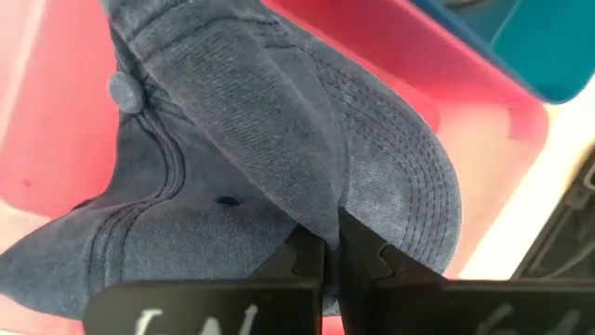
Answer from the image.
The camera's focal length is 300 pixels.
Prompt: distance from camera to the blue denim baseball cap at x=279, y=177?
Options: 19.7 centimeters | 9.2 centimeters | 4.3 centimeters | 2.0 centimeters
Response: 9.2 centimeters

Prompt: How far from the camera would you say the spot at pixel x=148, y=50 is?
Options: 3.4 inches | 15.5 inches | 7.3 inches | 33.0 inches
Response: 3.4 inches

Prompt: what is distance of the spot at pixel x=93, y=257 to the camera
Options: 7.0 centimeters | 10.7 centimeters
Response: 10.7 centimeters

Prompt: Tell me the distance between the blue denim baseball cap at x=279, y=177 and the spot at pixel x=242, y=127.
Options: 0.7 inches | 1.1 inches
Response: 0.7 inches

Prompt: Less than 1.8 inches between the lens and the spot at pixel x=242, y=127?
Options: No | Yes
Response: No

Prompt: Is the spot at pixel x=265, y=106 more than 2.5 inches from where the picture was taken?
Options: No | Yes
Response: Yes

